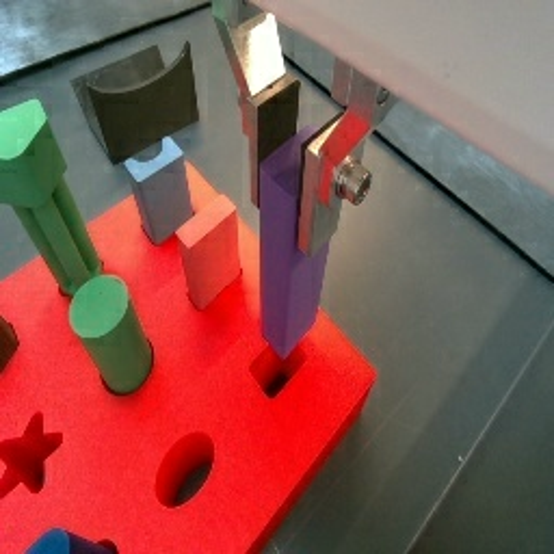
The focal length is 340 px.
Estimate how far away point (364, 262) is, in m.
0.335
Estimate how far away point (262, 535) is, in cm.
19.3
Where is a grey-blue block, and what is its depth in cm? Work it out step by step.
Position in the image: (161, 187)
Endpoints: (137, 198), (187, 183)
Size in the image = sqrt((187 - 137)^2 + (198 - 183)^2) = 52 px
Actual size: about 3.8 cm
Distance from the camera = focal length * actual size / size in the image = 340 * 3.8 / 52 = 24.8 cm
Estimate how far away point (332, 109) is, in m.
0.459
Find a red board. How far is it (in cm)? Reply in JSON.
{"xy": [113, 477], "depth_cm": 19.4}
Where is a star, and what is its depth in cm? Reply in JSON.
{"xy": [24, 457], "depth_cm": 20.0}
